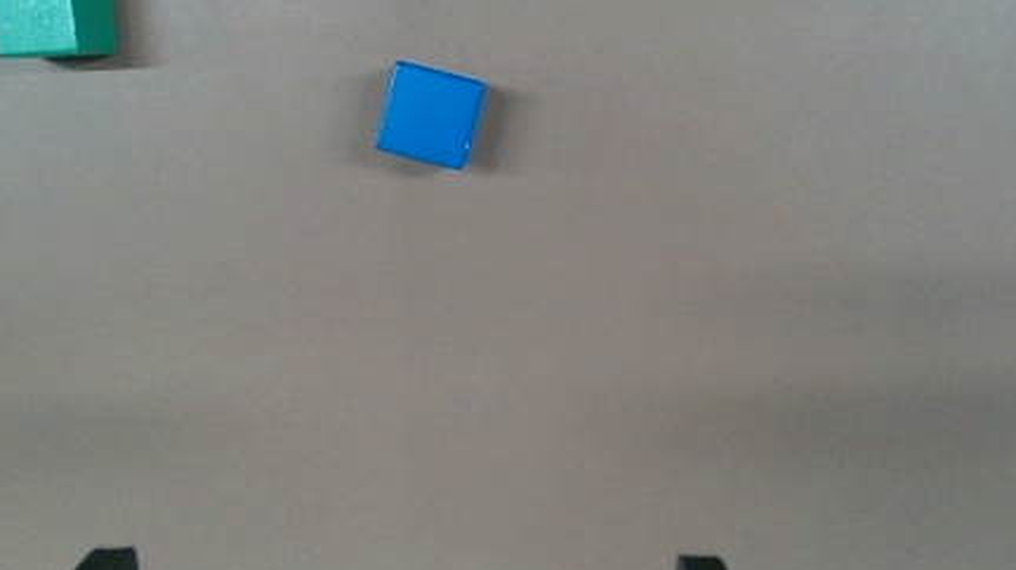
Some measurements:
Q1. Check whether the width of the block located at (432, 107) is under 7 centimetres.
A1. Yes.

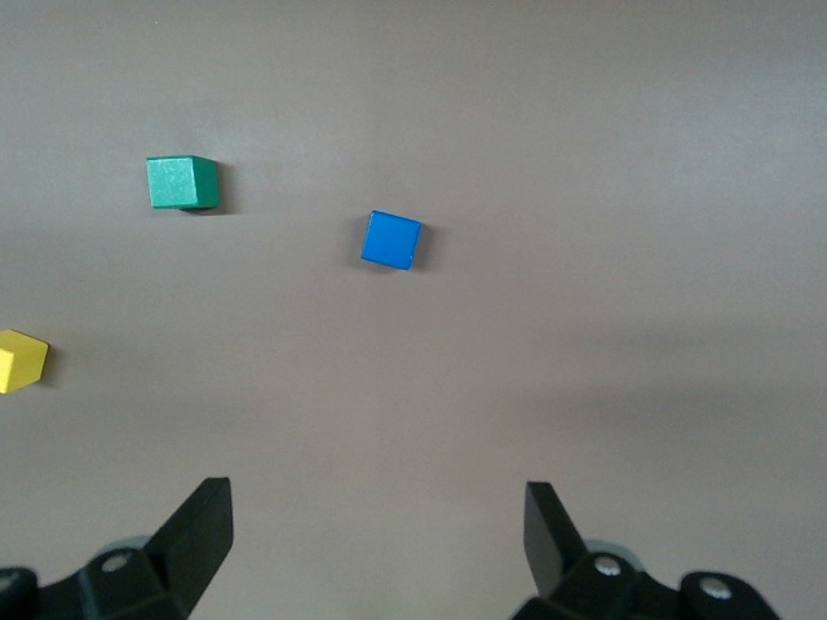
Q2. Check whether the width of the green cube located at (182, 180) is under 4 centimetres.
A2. No.

